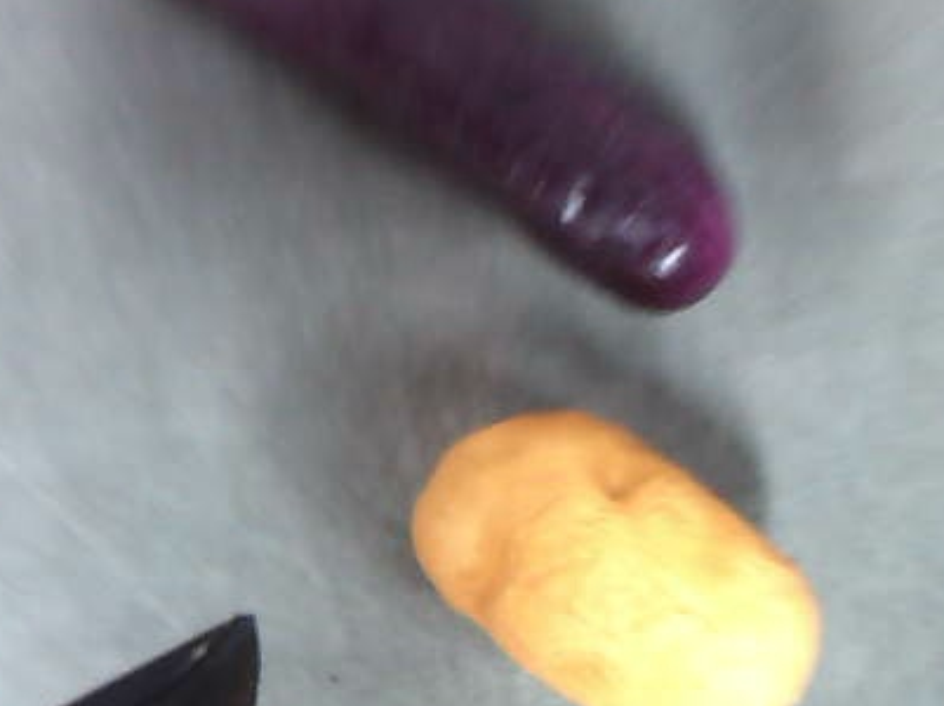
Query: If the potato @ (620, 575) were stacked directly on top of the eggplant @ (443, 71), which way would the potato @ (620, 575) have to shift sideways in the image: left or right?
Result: Left
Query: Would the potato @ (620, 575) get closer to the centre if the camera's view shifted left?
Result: No
